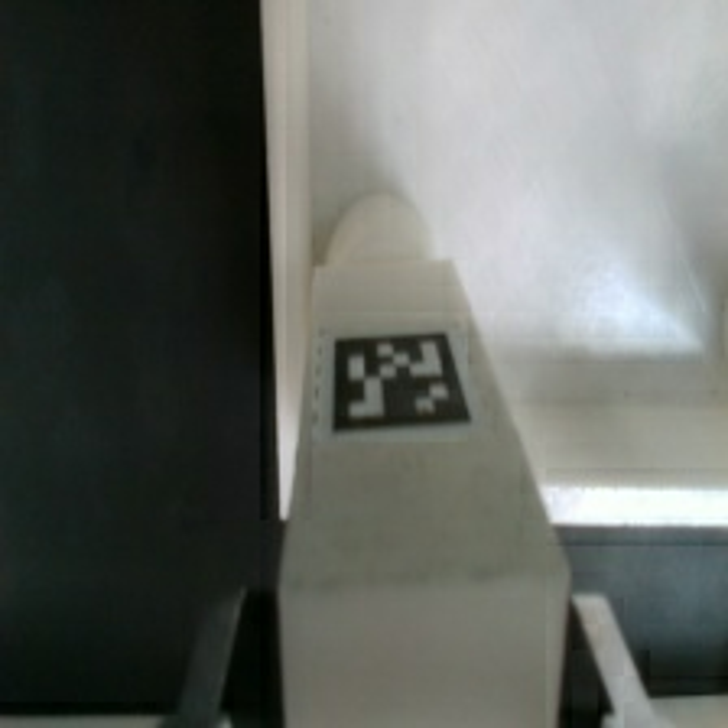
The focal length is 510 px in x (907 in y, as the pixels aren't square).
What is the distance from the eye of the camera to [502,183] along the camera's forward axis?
141mm

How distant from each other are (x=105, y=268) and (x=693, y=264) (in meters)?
0.167

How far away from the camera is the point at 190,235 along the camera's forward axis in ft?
0.469

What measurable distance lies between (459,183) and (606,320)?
0.165 ft

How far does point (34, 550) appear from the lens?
6.53 inches

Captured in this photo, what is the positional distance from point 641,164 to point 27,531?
0.195 metres

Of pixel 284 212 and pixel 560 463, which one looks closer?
pixel 284 212

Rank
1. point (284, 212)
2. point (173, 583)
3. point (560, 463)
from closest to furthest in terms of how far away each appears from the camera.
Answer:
point (284, 212) < point (560, 463) < point (173, 583)

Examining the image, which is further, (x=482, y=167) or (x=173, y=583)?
(x=173, y=583)

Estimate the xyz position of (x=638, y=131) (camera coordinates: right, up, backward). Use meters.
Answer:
(0.072, 0.034, -0.138)

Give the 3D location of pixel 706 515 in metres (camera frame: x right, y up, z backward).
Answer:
(0.092, -0.024, -0.140)

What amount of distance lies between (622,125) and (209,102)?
0.110 metres

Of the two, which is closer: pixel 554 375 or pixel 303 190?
pixel 303 190

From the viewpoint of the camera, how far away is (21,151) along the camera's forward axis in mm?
136

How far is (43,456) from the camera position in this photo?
158 millimetres

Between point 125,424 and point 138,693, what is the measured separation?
6.1 cm

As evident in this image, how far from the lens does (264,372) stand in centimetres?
15.3

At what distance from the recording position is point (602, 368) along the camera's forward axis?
0.155m

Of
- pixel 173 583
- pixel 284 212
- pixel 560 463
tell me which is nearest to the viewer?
pixel 284 212

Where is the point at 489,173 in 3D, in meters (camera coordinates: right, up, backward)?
(0.033, 0.028, -0.140)

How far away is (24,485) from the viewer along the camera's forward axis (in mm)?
160

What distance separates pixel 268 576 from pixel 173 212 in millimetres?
73

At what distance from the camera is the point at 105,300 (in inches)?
5.78
